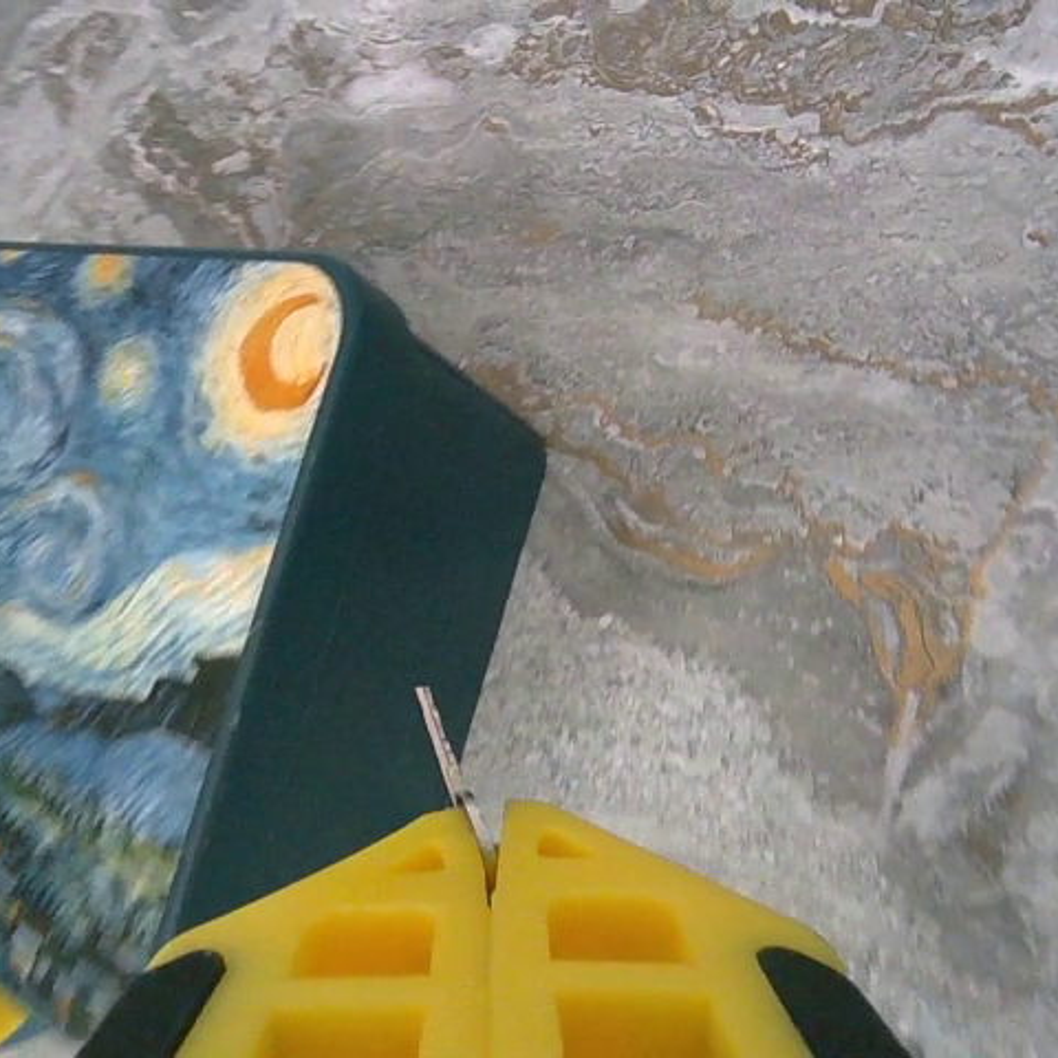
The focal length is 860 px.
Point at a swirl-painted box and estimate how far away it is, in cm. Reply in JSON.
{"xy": [175, 523], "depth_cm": 14.1}
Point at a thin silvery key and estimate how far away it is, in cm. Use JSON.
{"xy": [483, 836], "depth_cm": 8.4}
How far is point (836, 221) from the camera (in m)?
0.175
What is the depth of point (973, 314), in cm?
15.9
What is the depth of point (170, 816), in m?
0.126
